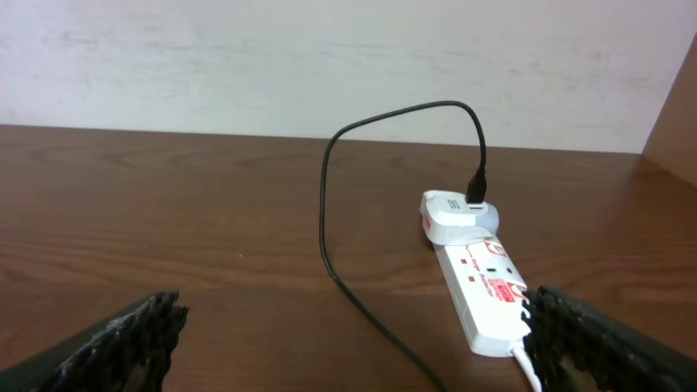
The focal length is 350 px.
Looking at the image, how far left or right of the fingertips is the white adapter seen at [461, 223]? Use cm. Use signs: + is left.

-10.9

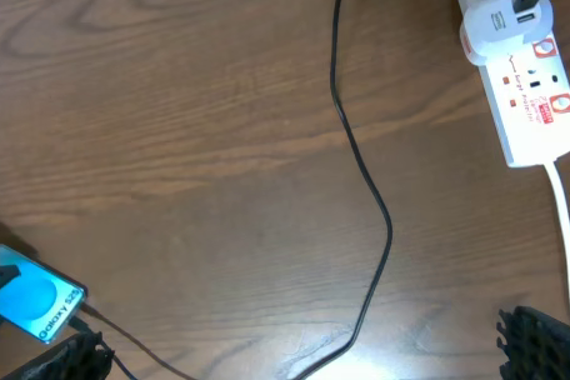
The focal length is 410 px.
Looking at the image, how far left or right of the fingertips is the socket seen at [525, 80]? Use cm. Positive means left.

-21.9

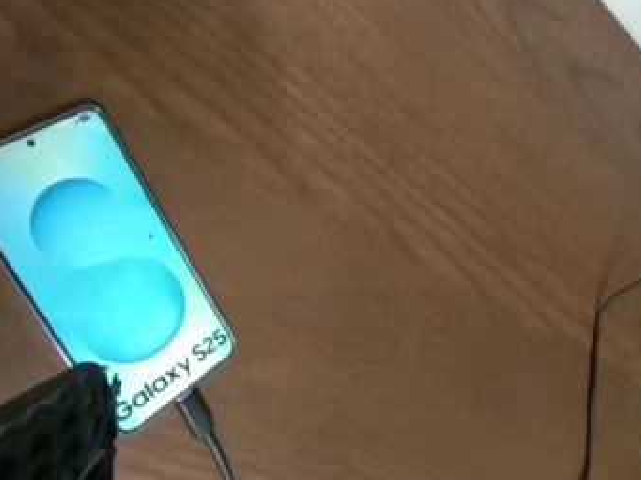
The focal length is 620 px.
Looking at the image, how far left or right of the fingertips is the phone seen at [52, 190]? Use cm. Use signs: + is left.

15.4

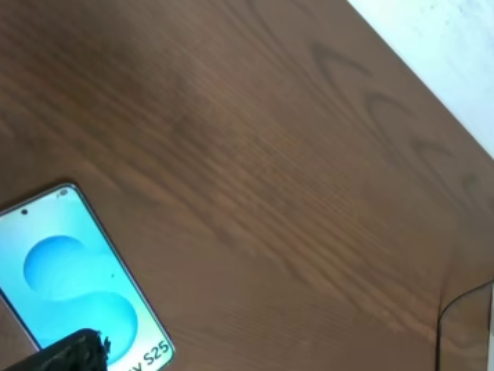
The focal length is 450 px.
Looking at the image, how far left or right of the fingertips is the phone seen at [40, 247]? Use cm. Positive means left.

16.8

